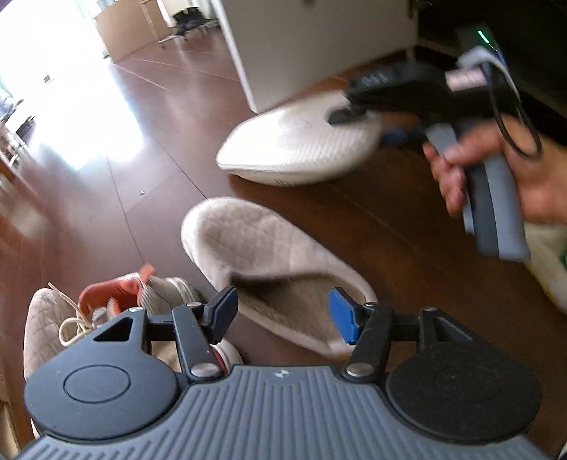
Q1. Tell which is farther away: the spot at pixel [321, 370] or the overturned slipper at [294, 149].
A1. the overturned slipper at [294, 149]

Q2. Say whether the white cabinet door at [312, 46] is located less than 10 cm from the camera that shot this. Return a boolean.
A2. false

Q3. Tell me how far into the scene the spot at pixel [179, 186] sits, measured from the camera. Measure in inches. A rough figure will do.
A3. 18 in

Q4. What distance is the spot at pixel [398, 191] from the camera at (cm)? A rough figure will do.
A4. 34 cm

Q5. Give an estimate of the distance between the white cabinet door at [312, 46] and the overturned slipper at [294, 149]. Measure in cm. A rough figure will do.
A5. 15 cm

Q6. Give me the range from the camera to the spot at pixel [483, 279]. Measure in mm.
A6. 244 mm

